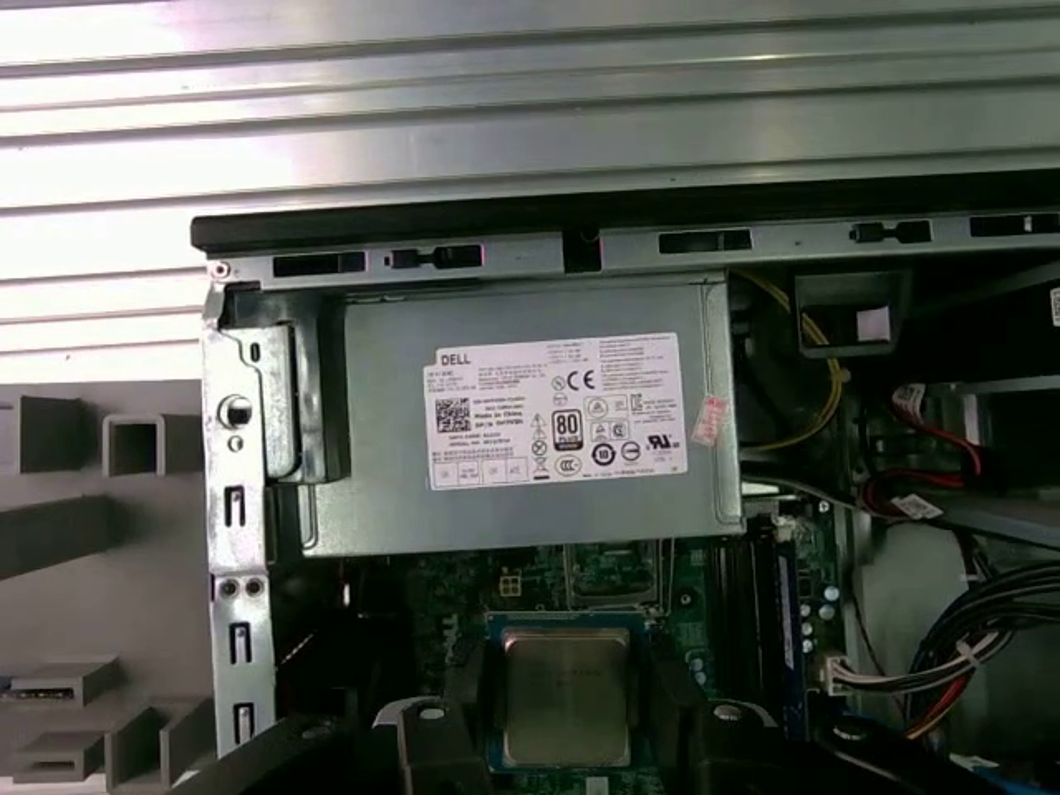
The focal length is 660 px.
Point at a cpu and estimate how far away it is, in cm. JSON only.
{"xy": [567, 698], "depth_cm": 14.9}
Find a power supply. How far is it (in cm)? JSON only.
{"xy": [530, 416], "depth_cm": 19.8}
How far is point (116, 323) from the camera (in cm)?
35.8
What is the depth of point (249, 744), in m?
0.10
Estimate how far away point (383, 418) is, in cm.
19.8
